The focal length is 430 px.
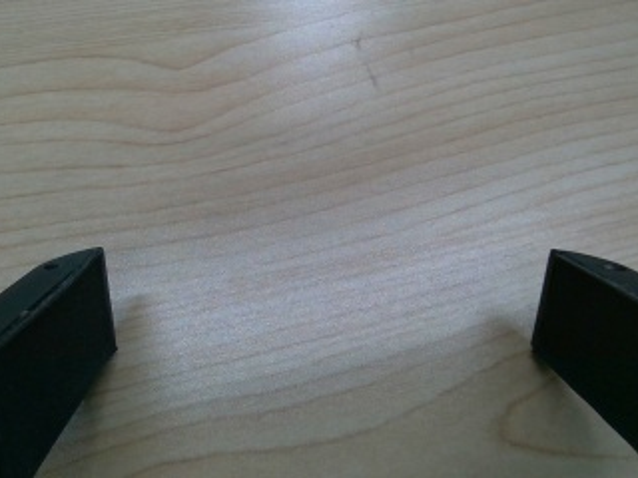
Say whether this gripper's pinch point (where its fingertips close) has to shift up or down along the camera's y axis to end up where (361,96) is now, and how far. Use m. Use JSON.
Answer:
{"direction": "up", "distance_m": 0.050}

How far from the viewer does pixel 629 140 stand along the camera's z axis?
131 millimetres

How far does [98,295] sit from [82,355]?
0.011 m

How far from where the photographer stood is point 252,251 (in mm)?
107

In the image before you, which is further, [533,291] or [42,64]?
[42,64]

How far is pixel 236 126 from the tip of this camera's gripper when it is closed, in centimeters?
4.8

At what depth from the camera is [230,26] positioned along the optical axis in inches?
5.58

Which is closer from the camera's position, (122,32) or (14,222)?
(14,222)

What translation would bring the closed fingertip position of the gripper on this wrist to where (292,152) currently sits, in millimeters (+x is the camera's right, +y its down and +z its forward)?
(-8, -32, 7)

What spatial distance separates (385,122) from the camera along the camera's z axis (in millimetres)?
128

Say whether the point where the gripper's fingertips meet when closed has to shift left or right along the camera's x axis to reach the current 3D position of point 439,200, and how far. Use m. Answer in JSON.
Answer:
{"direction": "right", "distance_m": 0.032}

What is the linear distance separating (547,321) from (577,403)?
0.99 inches

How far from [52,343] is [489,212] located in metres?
0.103

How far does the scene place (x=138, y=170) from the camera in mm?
115

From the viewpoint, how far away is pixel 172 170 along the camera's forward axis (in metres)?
0.115

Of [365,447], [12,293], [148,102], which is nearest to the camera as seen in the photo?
[12,293]

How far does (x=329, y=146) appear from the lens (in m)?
0.123

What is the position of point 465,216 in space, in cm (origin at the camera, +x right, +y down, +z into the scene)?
(3.8, -0.6, 11.6)

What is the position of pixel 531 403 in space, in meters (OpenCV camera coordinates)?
(0.045, 0.035, 0.096)

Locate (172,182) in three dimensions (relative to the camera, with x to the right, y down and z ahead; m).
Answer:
(-0.040, -0.015, 0.114)

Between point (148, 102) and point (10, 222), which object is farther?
point (148, 102)

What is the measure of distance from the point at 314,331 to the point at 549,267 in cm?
4.9

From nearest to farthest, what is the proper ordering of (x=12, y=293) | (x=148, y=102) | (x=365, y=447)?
1. (x=12, y=293)
2. (x=365, y=447)
3. (x=148, y=102)

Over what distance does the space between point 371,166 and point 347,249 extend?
0.027 metres

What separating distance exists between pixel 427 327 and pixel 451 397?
16 mm

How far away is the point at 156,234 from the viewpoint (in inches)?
4.20

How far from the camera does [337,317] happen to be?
101 millimetres
